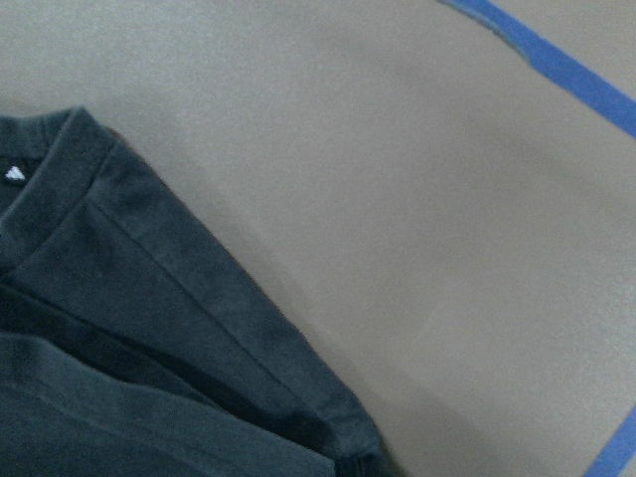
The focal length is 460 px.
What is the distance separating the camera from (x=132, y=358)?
0.511 feet

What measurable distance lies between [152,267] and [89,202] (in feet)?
0.100

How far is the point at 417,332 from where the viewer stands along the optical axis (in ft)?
0.519

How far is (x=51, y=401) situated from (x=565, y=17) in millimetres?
216

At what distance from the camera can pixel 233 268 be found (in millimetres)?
157

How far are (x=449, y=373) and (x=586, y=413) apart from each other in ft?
0.161

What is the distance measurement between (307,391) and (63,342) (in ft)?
0.276

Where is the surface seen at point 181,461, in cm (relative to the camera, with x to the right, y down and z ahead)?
(-4.7, 7.6, 15.6)

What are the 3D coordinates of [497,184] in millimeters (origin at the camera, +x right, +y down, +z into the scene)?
(60, -18, 155)

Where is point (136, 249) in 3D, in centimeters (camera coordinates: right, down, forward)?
(-6.2, 0.4, 15.6)

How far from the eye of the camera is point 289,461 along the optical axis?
0.503 ft

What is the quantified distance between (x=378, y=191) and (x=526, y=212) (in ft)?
0.165

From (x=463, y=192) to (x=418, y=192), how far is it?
0.015m

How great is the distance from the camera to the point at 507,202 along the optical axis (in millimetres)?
155

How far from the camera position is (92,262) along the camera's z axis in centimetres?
15.5

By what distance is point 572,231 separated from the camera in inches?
6.10

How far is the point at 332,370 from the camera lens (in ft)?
0.524

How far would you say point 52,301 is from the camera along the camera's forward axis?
0.155m
